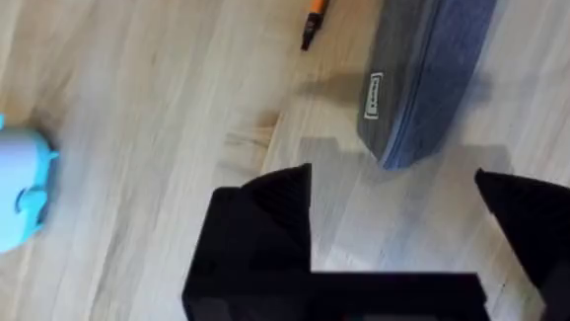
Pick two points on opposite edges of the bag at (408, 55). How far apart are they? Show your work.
Actual span ~ 8.6 cm
Edge pixels: (371, 45), (472, 74)
Span in pixels = sqrt((472 - 371)**2 + (74 - 45)**2) = 105 px
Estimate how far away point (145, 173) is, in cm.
38.1
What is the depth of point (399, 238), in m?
0.34
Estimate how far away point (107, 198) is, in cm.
39.5
